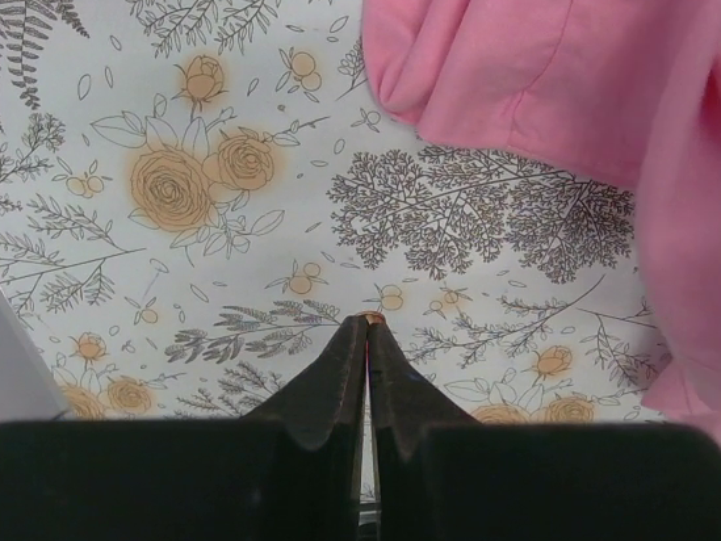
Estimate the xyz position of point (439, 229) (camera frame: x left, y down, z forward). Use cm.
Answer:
(-3.8, -2.0, 24.4)

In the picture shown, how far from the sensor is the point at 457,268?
252 millimetres

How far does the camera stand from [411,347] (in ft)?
0.91

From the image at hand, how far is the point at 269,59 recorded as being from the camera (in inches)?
8.53

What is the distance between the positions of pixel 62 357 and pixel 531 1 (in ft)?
1.00

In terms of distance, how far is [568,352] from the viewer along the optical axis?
0.879ft

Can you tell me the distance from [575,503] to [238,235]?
0.787 ft

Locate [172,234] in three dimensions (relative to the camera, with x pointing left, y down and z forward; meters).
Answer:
(0.094, -0.018, 0.260)

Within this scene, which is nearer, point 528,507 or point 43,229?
point 528,507

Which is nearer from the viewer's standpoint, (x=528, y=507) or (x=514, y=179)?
(x=528, y=507)

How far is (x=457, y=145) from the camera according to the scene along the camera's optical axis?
0.21 meters

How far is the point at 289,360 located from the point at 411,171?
12.7 centimetres

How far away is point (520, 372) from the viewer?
277 millimetres

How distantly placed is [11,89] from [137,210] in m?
0.07

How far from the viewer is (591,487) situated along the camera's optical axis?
3.1 cm

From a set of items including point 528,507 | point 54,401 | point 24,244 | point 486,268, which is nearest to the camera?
point 528,507

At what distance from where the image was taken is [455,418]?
0.256 ft

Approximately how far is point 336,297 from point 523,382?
0.370 ft

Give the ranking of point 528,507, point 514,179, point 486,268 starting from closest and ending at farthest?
1. point 528,507
2. point 514,179
3. point 486,268

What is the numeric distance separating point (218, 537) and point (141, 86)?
237 millimetres

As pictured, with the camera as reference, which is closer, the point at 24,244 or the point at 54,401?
the point at 24,244

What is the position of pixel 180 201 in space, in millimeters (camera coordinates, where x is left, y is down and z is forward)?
(87, -33, 251)

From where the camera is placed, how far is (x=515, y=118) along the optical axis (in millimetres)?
207
